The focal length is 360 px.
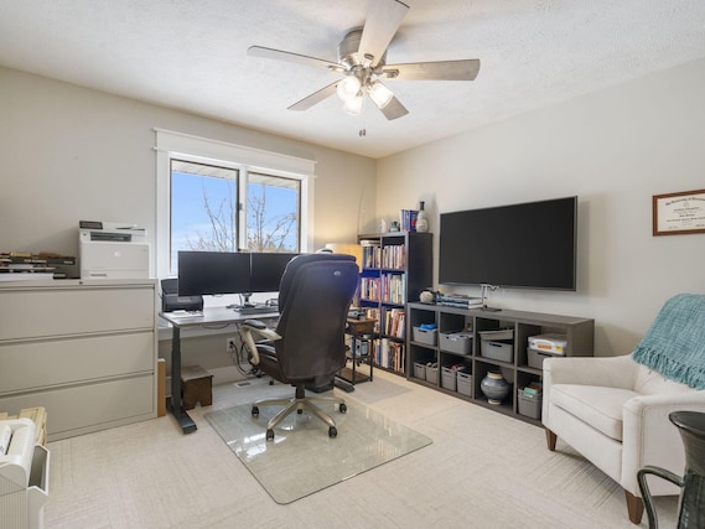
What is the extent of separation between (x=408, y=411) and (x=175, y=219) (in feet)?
8.64

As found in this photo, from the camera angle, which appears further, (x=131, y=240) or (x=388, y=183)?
(x=388, y=183)

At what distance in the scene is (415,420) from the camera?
8.70 ft

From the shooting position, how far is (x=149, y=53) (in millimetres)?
2281

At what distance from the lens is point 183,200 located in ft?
11.0

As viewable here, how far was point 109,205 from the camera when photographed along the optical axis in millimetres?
2864

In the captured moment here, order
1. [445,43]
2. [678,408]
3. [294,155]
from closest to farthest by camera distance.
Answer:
1. [678,408]
2. [445,43]
3. [294,155]

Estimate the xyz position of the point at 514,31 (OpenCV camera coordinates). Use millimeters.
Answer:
(911, -1311, 2053)

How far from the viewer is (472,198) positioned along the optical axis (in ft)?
11.7

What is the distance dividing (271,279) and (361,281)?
1.19m

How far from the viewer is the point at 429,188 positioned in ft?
13.1

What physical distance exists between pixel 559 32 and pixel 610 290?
1.77 metres

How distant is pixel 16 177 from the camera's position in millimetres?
2516

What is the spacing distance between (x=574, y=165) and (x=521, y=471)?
89.1 inches

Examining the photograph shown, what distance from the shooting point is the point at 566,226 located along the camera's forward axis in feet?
9.04

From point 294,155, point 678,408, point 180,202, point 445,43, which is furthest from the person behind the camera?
point 294,155

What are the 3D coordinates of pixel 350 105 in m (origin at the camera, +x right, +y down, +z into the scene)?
(-0.02, -0.98, 2.22)

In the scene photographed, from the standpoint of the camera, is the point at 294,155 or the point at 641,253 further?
the point at 294,155

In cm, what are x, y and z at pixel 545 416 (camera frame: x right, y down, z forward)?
(120, 95, 227)

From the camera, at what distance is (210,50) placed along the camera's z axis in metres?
2.24

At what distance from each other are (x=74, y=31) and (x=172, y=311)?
6.54 feet

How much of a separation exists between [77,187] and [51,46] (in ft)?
3.13

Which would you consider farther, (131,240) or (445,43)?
(131,240)
